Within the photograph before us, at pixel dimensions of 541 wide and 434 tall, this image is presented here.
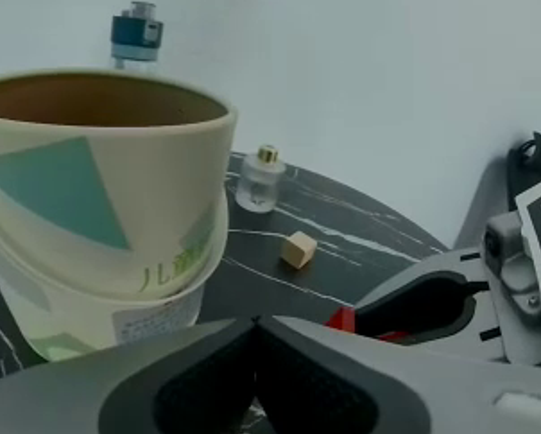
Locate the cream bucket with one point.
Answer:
(94,230)

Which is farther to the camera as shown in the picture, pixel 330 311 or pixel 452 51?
pixel 452 51

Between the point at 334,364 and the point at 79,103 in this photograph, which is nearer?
the point at 334,364

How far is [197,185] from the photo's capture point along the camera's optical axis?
0.134m

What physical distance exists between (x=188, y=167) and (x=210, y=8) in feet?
1.898

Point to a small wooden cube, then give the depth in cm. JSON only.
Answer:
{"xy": [301, 250], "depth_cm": 32.4}

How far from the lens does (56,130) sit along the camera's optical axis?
0.261ft

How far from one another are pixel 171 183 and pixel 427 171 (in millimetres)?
1041

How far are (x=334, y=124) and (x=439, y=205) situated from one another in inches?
26.36

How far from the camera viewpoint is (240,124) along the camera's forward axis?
665mm

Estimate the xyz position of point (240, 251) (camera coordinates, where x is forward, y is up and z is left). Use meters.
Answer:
(0.336, -0.044, 0.036)

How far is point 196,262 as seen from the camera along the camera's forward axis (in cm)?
16.9

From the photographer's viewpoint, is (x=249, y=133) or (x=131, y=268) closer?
(x=131, y=268)

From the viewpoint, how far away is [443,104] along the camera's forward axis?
78.3 centimetres

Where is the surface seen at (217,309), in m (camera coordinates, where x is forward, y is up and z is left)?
(0.257, -0.090, 0.050)

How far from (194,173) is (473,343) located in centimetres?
16.9

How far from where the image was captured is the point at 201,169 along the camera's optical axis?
5.14 inches

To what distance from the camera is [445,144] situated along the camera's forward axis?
34.75 inches

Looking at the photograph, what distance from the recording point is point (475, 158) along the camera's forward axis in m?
0.976
